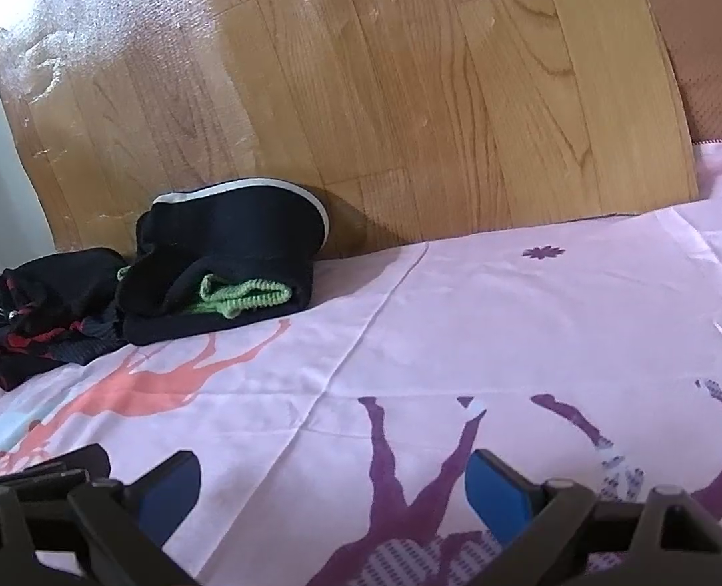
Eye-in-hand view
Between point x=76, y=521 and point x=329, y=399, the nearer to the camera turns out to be point x=76, y=521.
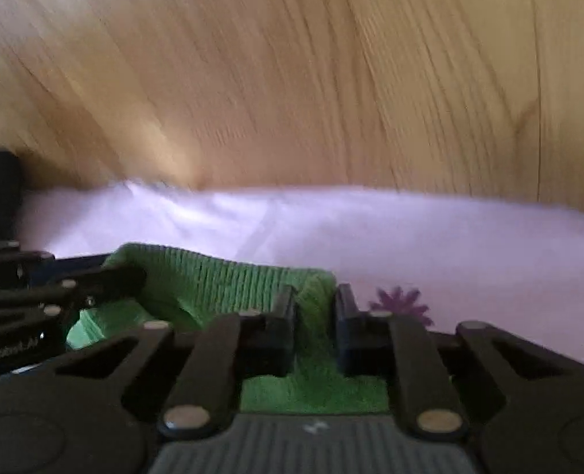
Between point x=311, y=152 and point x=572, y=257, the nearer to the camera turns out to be point x=572, y=257.
